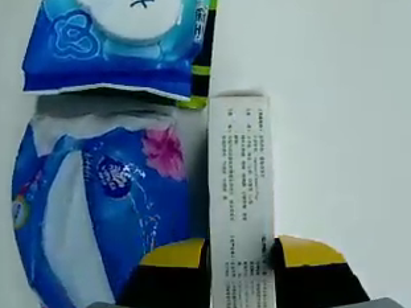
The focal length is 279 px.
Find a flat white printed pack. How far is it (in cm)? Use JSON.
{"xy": [242, 214], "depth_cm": 11.0}
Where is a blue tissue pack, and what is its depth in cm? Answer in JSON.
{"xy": [89, 208], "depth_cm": 10.5}
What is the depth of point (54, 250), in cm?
9.5
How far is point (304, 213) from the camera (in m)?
0.18
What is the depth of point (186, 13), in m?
0.15
